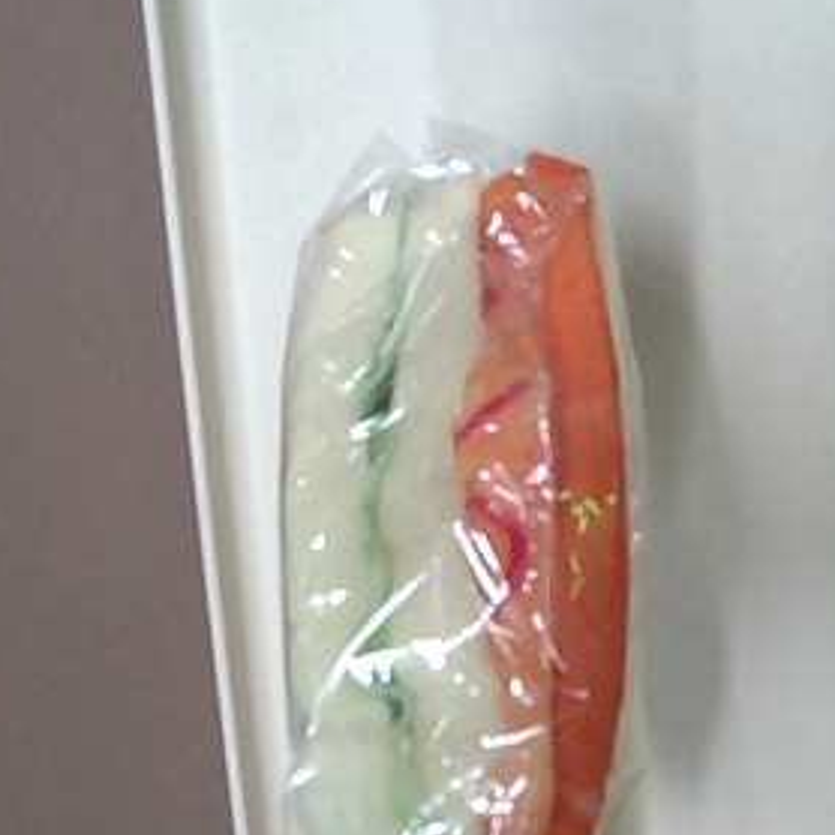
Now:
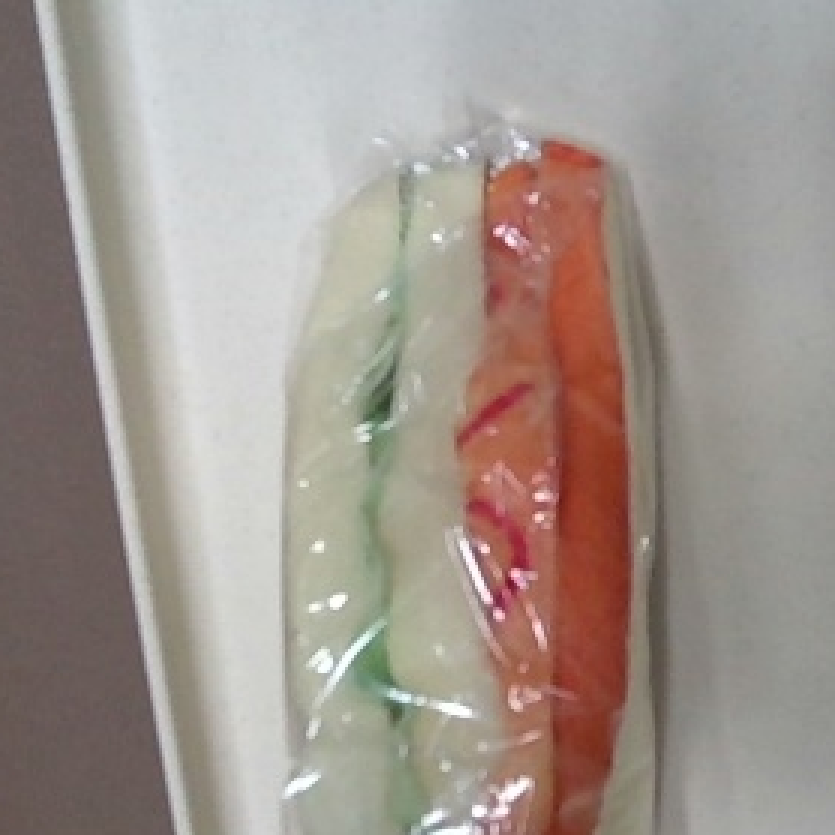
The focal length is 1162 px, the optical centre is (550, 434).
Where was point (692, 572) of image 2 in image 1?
hidden
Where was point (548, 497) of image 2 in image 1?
moved
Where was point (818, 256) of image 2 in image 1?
[700, 280]
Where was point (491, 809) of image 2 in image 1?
moved
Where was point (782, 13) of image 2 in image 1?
[675, 111]
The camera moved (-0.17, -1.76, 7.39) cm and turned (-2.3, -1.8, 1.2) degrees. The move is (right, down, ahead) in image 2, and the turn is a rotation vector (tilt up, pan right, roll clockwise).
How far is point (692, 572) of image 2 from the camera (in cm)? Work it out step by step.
In image 1: hidden, so can't triangulate
Depth ≈ 20.0 cm
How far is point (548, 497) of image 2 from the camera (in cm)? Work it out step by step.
In image 1: it moved, so can't triangulate
Depth ≈ 14.1 cm
